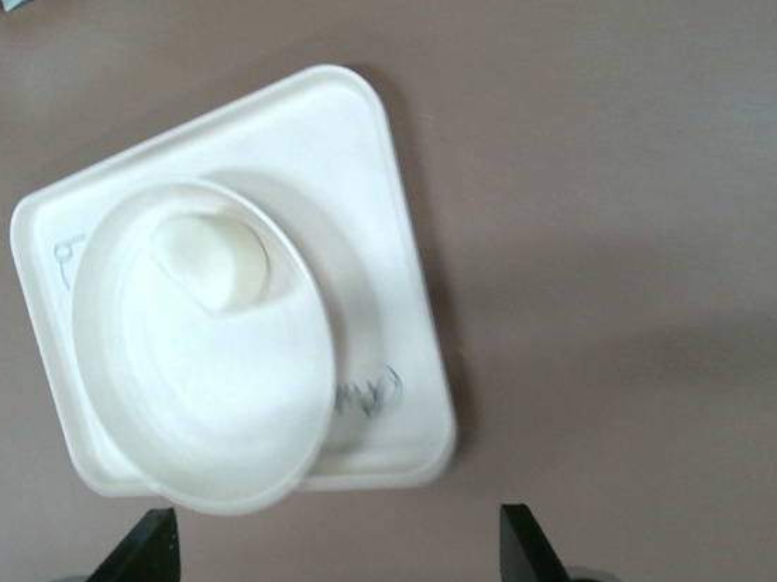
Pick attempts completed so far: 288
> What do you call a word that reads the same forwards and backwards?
A palindrome
> Quick one: lateral offset from the jaws to the plate located at (205, 402) (m)?
Left by 0.100 m.
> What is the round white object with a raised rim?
A shallow bowl or plate
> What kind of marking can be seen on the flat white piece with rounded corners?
It has dark handwritten scribbles on it.
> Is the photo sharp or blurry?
Blurry
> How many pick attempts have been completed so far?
288 pick attempts have been completed so far.
> How much should the claw move across and up or down to aim at the spot located at (213, 259) (m)?
Left by 0.078 m, up by 0.075 m.
